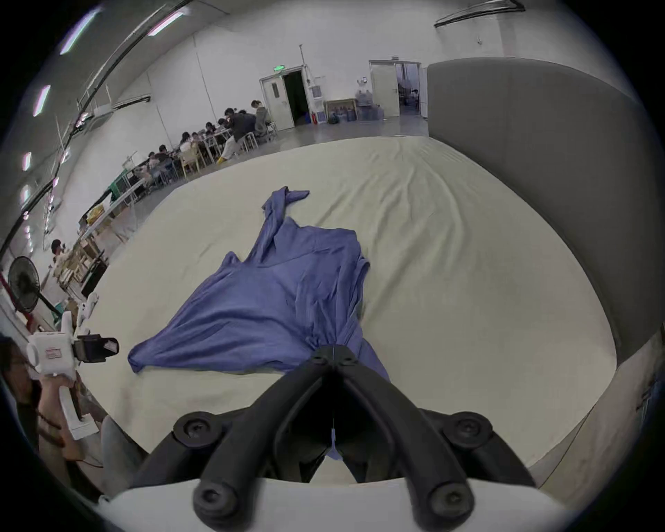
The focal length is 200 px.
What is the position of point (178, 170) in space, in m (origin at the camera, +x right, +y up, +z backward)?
(-4.449, 2.769, -4.133)

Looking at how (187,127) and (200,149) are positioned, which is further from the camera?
(187,127)

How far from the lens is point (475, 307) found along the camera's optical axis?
0.847 feet

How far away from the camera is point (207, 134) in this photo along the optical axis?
12.995ft

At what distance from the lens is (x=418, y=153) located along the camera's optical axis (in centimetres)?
75.0

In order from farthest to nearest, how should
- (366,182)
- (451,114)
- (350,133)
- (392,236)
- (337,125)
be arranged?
(337,125) → (350,133) → (451,114) → (366,182) → (392,236)

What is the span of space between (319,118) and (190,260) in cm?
676.4

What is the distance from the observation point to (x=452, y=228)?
0.387 metres

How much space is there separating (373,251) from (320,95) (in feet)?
22.793

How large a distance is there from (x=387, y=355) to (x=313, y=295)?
146 mm

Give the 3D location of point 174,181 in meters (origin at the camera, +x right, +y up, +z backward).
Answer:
(-4.736, 2.558, -4.316)

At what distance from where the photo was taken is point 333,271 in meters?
0.344

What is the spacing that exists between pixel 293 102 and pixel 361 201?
7.351 meters

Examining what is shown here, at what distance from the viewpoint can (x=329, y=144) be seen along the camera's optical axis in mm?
1026

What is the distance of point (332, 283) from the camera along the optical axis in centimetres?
32.7

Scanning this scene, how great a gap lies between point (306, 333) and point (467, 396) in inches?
9.58

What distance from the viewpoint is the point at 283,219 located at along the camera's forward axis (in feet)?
1.605

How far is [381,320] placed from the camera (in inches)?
10.97

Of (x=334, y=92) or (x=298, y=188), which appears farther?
(x=334, y=92)

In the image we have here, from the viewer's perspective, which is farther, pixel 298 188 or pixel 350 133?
pixel 350 133

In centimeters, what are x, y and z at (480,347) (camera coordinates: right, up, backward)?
(21.4, -11.8, -21.7)

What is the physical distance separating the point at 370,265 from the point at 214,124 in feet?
26.750

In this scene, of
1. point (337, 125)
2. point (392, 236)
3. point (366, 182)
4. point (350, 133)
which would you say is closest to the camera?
point (392, 236)
